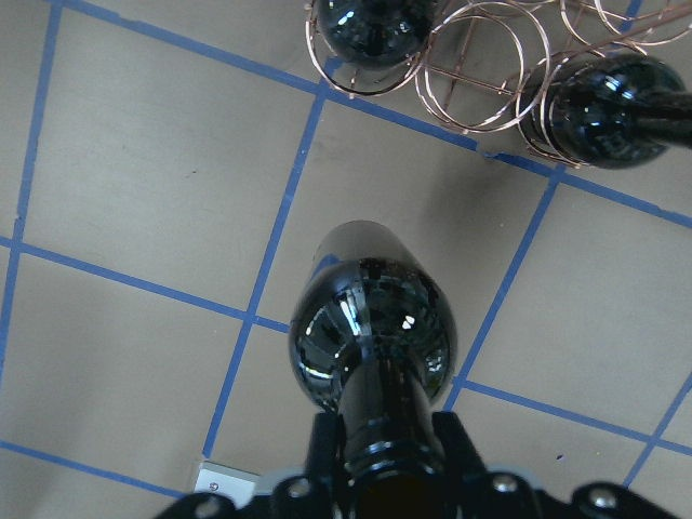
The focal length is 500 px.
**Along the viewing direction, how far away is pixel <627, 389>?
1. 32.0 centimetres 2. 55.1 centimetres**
2

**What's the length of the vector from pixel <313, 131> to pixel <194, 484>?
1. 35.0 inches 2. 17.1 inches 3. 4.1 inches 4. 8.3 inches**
2

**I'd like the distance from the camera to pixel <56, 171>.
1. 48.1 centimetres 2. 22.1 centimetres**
1

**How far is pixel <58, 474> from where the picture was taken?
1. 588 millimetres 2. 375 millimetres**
1

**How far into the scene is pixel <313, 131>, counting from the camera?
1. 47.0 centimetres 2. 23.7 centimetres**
1

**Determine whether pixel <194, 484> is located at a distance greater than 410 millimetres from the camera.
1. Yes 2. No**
1

